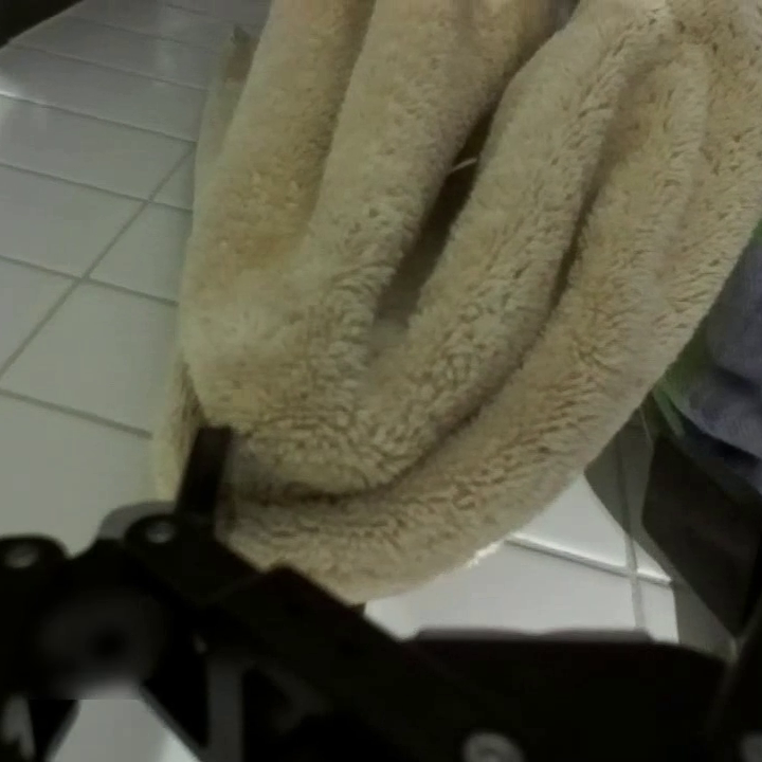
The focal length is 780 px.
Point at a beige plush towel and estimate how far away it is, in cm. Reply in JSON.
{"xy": [439, 315], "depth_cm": 16.9}
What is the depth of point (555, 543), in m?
0.26
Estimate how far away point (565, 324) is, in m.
0.18
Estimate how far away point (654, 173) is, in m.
0.20
